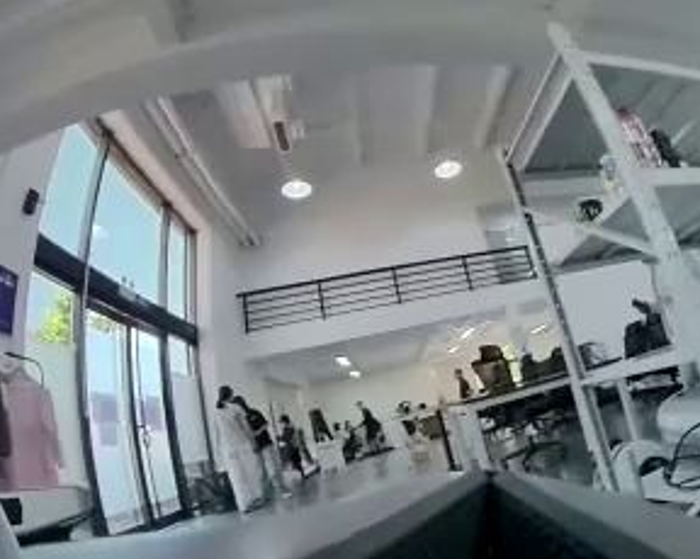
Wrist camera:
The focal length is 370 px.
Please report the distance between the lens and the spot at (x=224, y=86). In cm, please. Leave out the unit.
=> 500.3
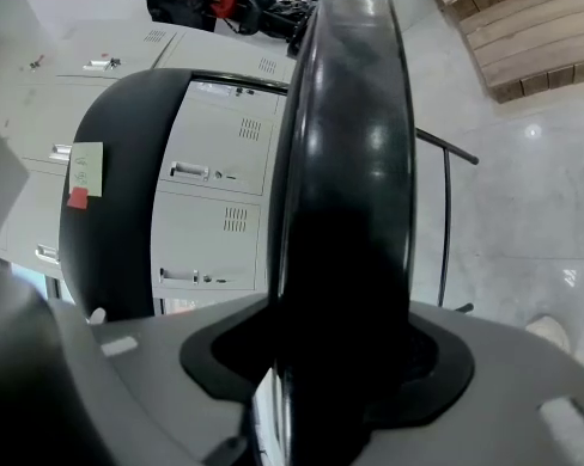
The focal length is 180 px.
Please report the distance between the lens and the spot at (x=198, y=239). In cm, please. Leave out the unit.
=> 49.3
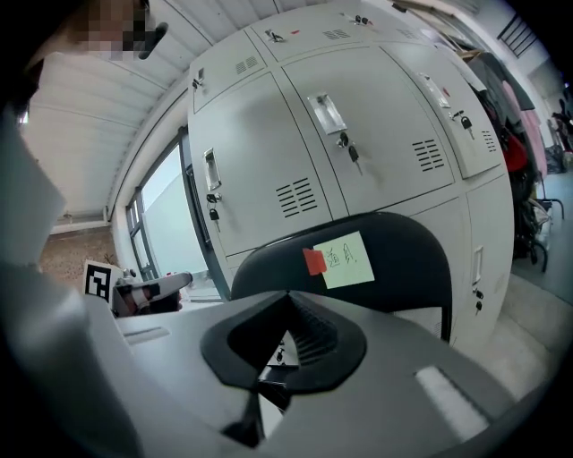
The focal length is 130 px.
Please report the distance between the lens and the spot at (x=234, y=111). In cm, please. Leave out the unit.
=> 26.0
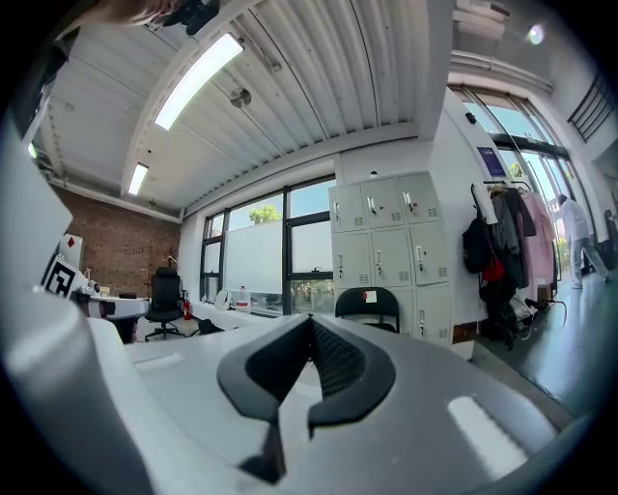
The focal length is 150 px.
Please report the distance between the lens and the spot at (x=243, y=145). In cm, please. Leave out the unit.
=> 178.5
